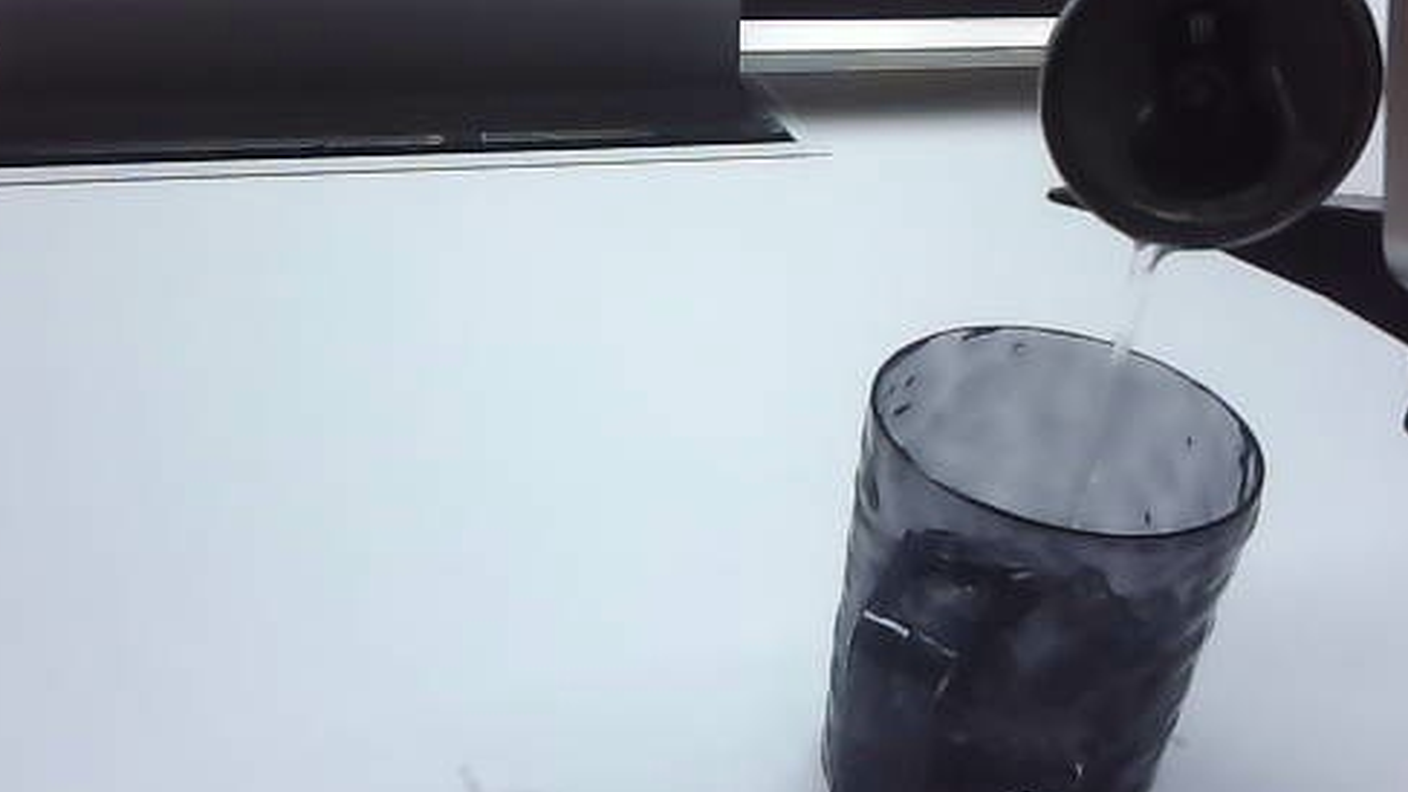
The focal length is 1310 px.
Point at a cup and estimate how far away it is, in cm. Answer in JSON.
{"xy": [1042, 620], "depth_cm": 23.5}
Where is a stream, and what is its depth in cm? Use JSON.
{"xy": [1134, 310], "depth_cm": 51.6}
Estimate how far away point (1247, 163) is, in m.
0.225
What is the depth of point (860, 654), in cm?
22.5
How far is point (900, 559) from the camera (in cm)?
24.1
